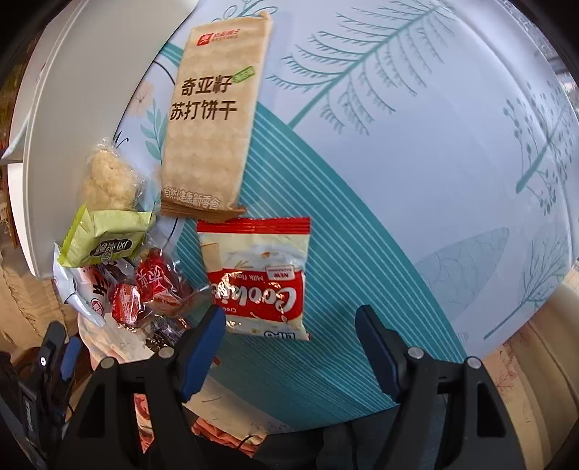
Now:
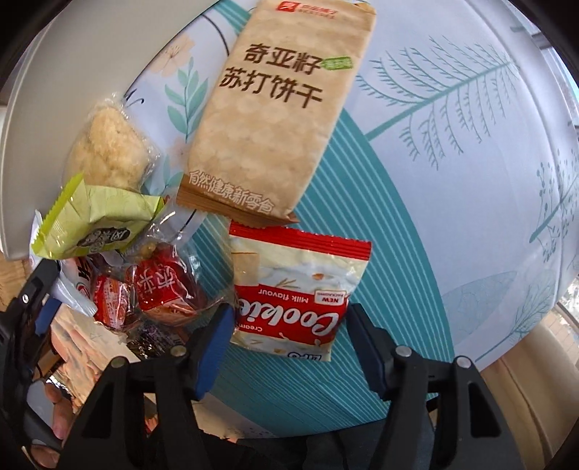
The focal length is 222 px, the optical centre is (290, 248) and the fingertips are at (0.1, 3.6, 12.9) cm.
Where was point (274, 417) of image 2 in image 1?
[286, 409]
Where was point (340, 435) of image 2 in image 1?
[353, 425]
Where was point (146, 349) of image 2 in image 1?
[161, 344]
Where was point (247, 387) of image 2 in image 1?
[251, 375]
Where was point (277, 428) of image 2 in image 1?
[293, 420]
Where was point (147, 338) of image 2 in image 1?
[160, 335]
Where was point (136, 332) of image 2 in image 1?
[152, 330]
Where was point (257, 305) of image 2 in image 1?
[226, 287]
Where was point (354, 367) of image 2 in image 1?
[342, 349]
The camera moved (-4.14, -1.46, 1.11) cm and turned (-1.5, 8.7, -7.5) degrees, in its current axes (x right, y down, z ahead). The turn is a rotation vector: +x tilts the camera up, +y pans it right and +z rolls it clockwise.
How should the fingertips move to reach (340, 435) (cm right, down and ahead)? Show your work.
Same point in image 1: (353, 425)
Lens distortion: too large to triangulate
Estimated depth: about 18.7 cm
Right of the camera: about 5.9 cm
Down from the camera: about 22.0 cm
Offset = (right, down, depth) - fingertips = (5.9, 22.0, 18.7) - (0.1, 3.6, 12.9) = (5.8, 18.4, 5.8) cm
Would closing now pinch that exact spot? no
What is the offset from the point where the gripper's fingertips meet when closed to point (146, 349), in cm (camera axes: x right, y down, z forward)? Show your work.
Same point in image 1: (161, 344)
Lens distortion: significant, but it mostly cancels in the depth
Corrected for the turn = (161, 344) rotated by (1.5, -8.7, 7.5) degrees = (100, 326)
Shift in x = 100 - 146 = -46 px
Pixels from centre = 100 - 290 = -190 px
Depth = (focal length * move right - pixels from centre * move ahead) / shift = (222 * (-4.14) - (-190) * 1.11) / (-46) = (-919.08 - (-210.9)) / (-46) = -708.18 / (-46) = 15.4 cm
Right of the camera: about -13.0 cm
Down from the camera: about 9.1 cm
Offset = (right, down, depth) - fingertips = (-13.0, 9.1, 15.4) - (0.1, 3.6, 12.9) = (-13.1, 5.5, 2.5) cm
Would closing now pinch that exact spot? no
